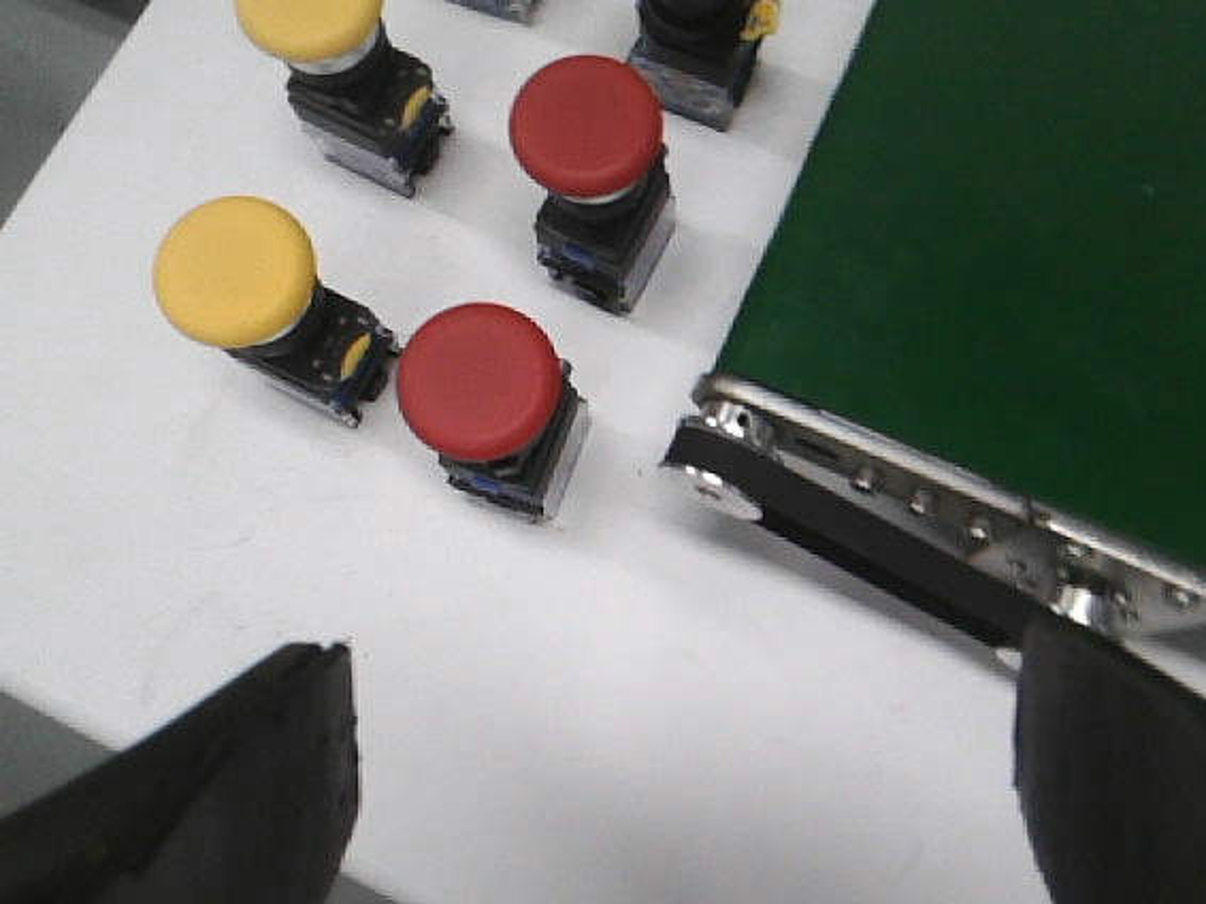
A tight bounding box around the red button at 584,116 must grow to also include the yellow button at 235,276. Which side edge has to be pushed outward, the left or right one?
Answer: left
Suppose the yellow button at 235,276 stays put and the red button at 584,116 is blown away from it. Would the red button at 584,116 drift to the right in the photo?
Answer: yes
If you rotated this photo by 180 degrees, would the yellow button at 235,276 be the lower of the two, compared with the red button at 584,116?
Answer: no
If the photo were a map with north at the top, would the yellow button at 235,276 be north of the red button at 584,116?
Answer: no
